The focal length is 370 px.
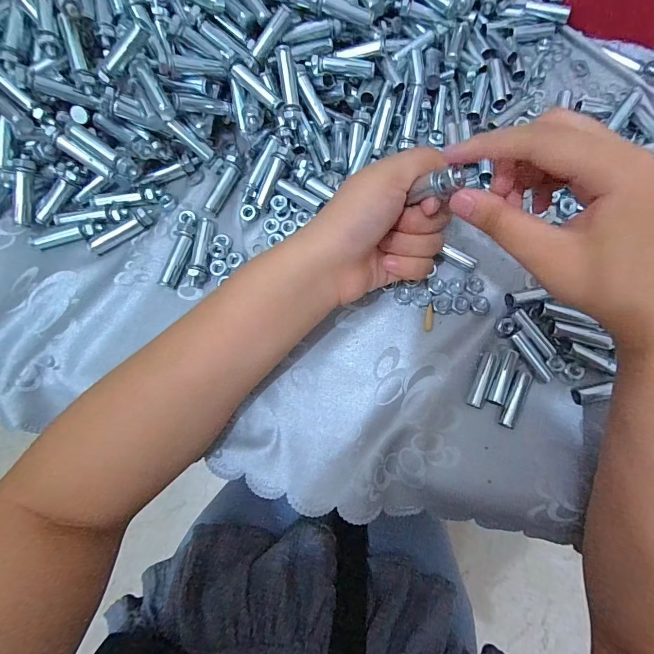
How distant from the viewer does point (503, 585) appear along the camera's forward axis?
87.5cm

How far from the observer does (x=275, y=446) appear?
0.857ft

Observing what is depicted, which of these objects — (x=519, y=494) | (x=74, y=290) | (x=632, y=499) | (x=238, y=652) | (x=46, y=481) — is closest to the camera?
(x=632, y=499)

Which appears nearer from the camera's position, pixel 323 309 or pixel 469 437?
pixel 323 309

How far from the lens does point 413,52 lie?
0.296 meters

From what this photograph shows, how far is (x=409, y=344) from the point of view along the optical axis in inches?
10.56

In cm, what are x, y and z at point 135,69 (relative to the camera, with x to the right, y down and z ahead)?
(-13.9, -18.8, 27.7)

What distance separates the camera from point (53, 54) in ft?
0.880

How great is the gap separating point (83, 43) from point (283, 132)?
152mm

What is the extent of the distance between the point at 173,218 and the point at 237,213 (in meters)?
0.050

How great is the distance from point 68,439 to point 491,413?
0.861 ft

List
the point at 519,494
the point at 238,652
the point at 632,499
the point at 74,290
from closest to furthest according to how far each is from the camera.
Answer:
the point at 632,499 < the point at 519,494 < the point at 74,290 < the point at 238,652

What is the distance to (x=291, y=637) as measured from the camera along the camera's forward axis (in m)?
0.336

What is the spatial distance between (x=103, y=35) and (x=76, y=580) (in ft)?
1.161

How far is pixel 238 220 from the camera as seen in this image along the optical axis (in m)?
0.299

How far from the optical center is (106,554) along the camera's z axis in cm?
22.8

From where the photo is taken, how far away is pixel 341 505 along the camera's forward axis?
244 millimetres

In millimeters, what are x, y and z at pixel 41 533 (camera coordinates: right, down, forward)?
(-149, 108, 210)

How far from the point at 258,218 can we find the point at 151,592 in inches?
15.63

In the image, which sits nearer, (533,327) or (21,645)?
(21,645)

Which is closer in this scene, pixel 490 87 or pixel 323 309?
pixel 323 309

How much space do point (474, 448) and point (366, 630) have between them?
0.224 metres

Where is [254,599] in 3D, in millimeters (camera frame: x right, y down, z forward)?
(-65, 249, 356)
